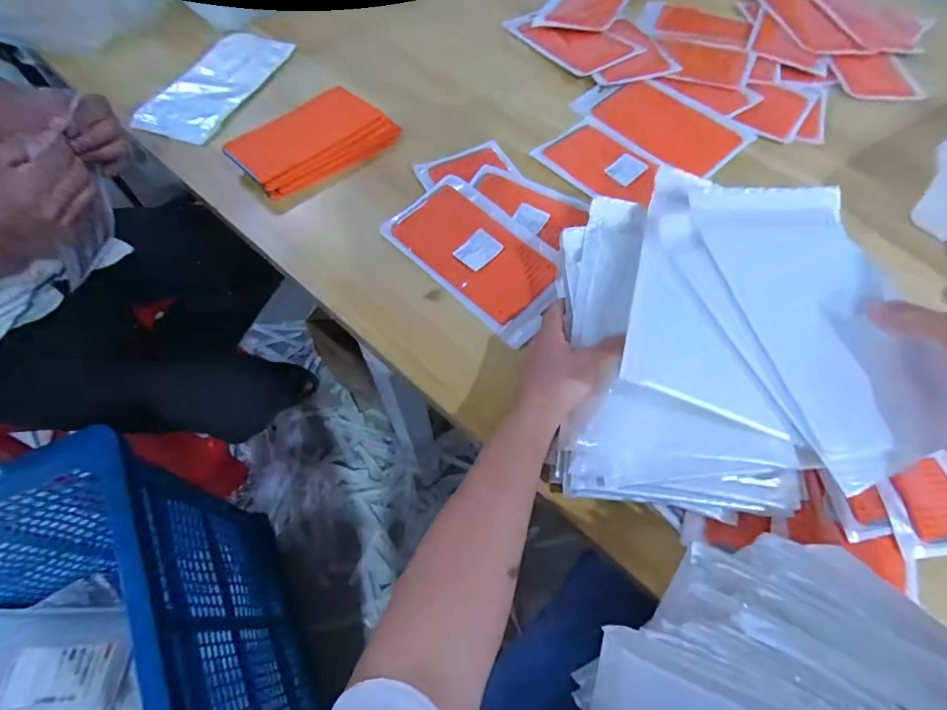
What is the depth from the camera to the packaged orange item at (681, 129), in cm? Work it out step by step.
Edges: (603, 89), (735, 156)
True size parallel to the image plane ≈ 21.6 cm
Apparent size = sqrt((735 - 603)^2 + (156 - 89)^2) = 148 px
Focal length ≈ 470 px
Depth = focal length * true size / apparent size = 470 * 21.6 / 148 = 68.6 cm
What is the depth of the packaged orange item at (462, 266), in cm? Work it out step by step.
Edges: (400, 212), (536, 332)
True size parallel to the image plane ≈ 21.7 cm
Apparent size = sqrt((536 - 400)^2 + (332 - 212)^2) = 181 px
Depth = focal length * true size / apparent size = 470 * 21.7 / 181 = 56.3 cm
